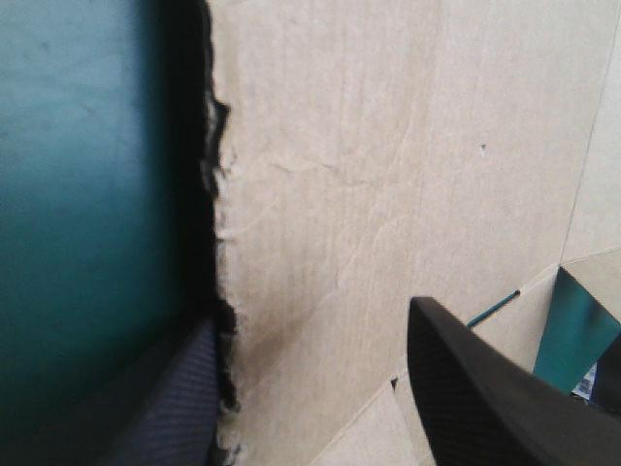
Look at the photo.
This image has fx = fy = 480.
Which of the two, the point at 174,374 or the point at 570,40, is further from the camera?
the point at 570,40

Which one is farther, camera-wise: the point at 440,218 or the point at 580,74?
the point at 580,74

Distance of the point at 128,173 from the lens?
96 millimeters

